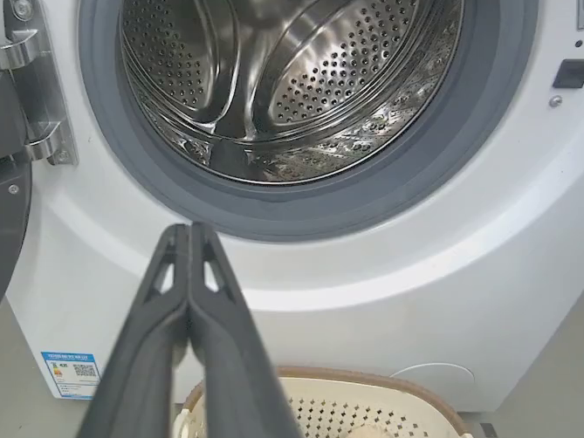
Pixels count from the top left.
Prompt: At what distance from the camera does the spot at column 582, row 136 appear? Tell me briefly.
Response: The range from the camera to the spot at column 582, row 136 is 39 cm.

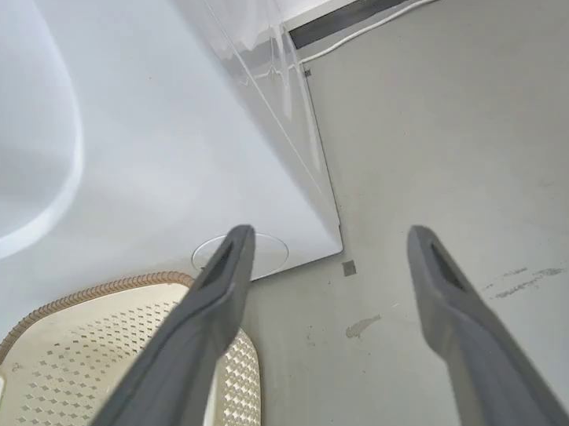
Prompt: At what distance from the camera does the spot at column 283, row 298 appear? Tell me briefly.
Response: The range from the camera to the spot at column 283, row 298 is 52 cm.

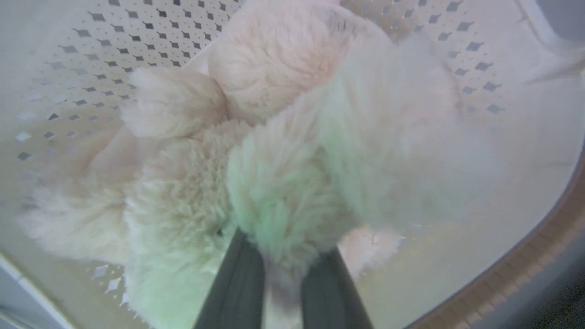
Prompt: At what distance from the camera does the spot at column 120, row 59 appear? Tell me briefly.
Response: The range from the camera to the spot at column 120, row 59 is 17 cm.

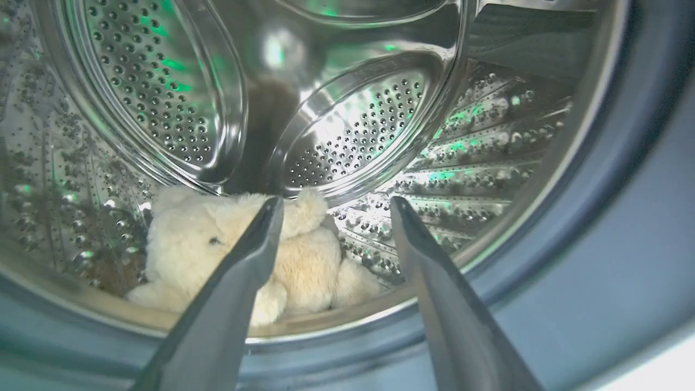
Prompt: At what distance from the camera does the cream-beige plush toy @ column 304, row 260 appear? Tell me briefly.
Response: The range from the camera to the cream-beige plush toy @ column 304, row 260 is 26 cm.

